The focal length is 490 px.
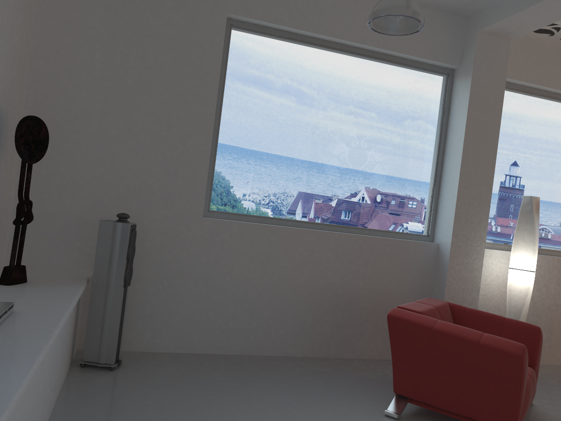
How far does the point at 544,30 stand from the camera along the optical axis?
4983mm

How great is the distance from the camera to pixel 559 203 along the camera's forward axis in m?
5.50

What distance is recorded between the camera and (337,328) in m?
4.66

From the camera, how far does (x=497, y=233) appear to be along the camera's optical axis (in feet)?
17.3

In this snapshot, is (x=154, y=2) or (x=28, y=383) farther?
(x=154, y=2)

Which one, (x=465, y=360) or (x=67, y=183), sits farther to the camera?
(x=67, y=183)

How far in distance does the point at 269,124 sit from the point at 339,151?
74cm

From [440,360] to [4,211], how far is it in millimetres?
3343

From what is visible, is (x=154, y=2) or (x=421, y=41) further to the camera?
(x=421, y=41)

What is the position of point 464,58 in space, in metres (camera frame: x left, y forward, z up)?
(-1.85, 4.88, 1.52)

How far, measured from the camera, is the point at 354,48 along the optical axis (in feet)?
15.4

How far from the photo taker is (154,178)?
4.13 m

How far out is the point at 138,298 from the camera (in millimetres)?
4141

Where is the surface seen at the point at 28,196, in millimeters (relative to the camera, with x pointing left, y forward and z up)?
(1704, 3289, 95)

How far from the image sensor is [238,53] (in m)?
4.42

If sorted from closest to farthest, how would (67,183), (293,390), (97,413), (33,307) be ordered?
1. (33,307)
2. (97,413)
3. (293,390)
4. (67,183)

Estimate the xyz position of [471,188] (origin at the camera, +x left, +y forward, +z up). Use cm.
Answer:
(-188, 478, 22)

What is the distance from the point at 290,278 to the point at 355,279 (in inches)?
26.0

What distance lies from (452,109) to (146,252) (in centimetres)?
333

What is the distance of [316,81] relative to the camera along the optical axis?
4639mm

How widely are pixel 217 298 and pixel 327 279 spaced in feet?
3.45

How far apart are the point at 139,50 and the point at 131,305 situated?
2146 millimetres

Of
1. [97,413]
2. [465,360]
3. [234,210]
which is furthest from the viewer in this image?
[234,210]
